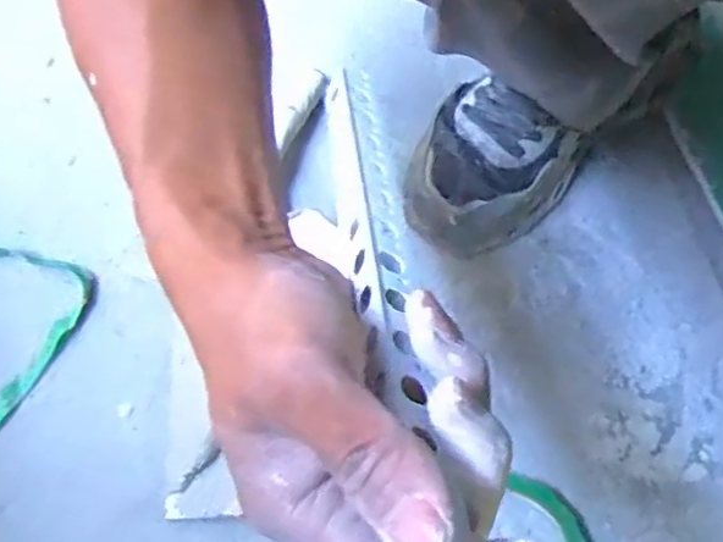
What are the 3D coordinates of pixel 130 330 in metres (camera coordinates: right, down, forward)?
(-0.167, 0.043, 0.504)

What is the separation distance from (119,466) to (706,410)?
394 mm

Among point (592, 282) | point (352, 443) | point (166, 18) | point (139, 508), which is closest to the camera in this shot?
point (352, 443)

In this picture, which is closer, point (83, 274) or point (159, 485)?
point (159, 485)

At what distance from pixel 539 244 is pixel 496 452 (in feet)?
1.121

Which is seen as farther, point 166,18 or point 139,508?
point 139,508

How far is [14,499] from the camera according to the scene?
18.32 inches

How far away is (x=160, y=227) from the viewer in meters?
0.233

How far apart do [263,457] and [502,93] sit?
363 millimetres

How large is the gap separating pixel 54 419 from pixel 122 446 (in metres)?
0.054

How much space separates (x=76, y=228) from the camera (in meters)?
0.544

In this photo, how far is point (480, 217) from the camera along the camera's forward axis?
0.497 meters

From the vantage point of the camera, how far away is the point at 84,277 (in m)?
0.518

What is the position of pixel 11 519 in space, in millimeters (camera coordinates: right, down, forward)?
(-231, 164, 459)

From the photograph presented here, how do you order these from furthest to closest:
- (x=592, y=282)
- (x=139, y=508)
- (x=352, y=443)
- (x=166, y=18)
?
(x=592, y=282) → (x=139, y=508) → (x=166, y=18) → (x=352, y=443)

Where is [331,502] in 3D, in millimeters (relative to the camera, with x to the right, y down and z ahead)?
(-8, 63, 190)

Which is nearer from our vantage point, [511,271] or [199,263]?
[199,263]

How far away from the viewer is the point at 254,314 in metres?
0.197

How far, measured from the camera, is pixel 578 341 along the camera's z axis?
488 mm

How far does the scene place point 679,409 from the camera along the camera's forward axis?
466mm

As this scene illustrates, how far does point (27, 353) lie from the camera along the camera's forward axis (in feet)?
1.633

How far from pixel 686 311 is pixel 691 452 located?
99 millimetres

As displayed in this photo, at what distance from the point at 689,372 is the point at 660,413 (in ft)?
0.123
